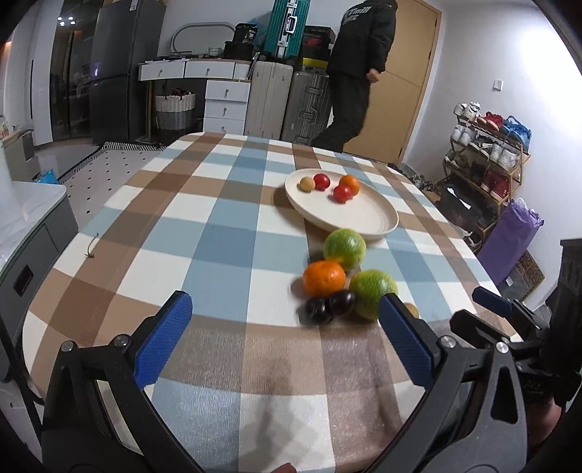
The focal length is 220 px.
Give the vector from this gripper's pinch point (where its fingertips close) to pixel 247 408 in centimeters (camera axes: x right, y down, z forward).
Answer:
(-3.0, 11.0, 0.4)

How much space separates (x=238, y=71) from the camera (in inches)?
60.86

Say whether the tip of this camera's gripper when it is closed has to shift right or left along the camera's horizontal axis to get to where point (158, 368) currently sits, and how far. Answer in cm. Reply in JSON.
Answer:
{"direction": "left", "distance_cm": 5.0}

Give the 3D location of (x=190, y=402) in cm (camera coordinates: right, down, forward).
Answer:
(-7.6, 14.0, 12.7)

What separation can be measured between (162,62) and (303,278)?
82.87 inches

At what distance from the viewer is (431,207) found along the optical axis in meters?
0.563

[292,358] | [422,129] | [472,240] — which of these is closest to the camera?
[292,358]

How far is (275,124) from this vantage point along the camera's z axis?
1918mm

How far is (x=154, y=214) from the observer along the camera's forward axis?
0.301 metres

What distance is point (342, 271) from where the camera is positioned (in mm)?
239

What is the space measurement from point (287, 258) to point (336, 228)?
0.087m

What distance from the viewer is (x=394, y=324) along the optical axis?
8.9 cm

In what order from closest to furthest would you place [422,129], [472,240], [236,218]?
[236,218] → [472,240] → [422,129]

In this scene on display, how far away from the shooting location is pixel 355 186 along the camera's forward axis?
440 millimetres

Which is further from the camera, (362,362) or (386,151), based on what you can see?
(386,151)

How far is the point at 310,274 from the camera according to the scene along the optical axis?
0.235 meters

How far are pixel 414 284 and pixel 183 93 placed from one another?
229.7 cm

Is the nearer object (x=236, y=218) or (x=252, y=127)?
(x=236, y=218)

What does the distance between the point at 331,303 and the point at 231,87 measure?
6.624ft

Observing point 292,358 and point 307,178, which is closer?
point 292,358

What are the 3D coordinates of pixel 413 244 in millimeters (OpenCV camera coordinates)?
(245, 32, 377)

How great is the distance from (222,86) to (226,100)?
0.458 ft

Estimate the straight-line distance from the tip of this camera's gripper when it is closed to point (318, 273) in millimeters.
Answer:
107

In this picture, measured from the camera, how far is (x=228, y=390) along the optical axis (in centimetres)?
14.5

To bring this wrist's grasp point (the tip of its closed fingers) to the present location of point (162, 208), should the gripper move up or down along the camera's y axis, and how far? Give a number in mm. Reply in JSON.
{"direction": "up", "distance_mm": 65}

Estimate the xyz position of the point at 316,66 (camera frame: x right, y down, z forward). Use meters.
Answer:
(0.283, -1.455, 1.621)

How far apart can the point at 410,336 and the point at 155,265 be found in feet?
0.844
